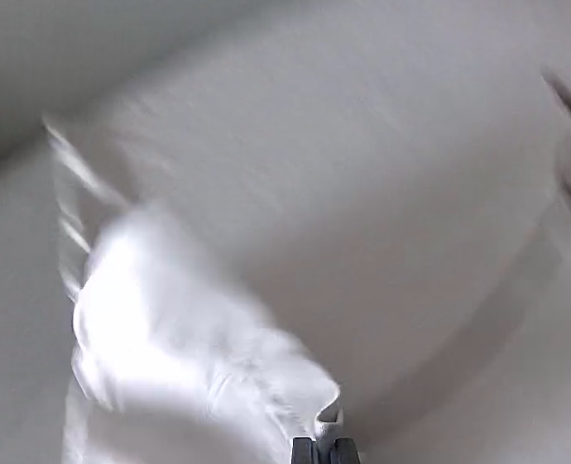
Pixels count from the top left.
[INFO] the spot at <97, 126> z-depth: 0.513m
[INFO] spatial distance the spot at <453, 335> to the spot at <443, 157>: 0.124m
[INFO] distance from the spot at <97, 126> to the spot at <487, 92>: 0.328m
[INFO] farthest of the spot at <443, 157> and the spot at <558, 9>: the spot at <558, 9>
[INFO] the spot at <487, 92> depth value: 0.346m
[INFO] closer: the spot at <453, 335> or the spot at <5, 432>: the spot at <453, 335>
